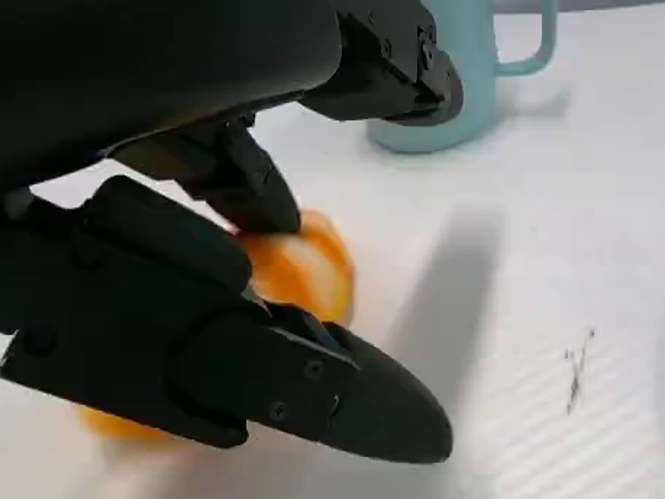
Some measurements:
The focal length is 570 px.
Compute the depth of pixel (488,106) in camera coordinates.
The depth is 276 millimetres.
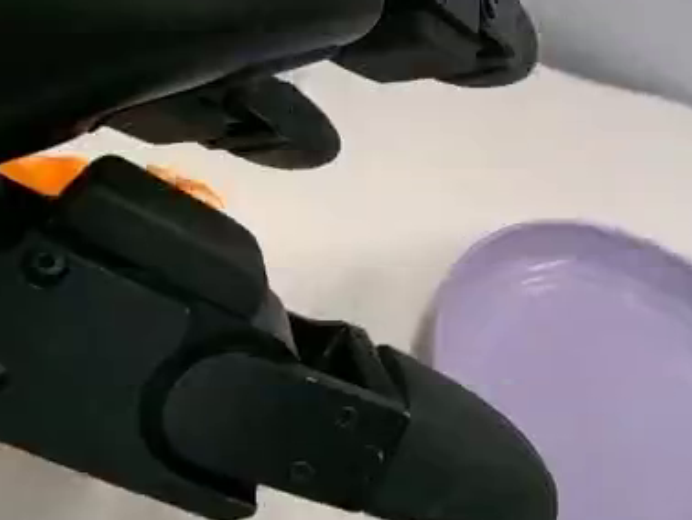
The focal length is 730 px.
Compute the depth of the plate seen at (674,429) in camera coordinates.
The depth is 293 millimetres.
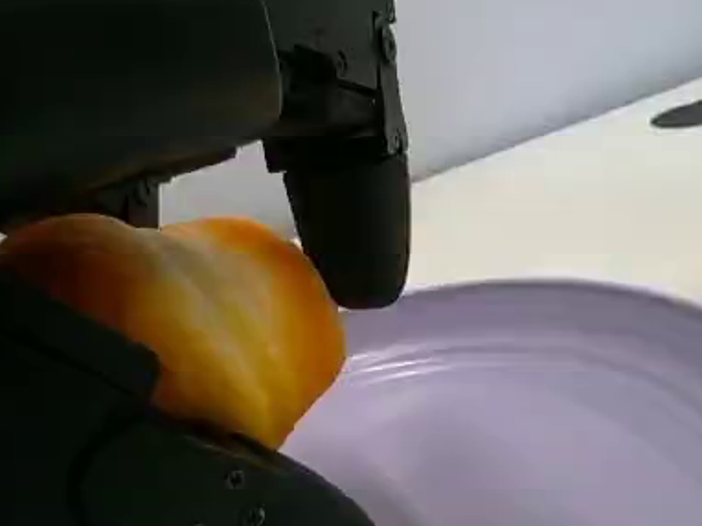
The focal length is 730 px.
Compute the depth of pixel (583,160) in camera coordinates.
The depth is 479 millimetres.
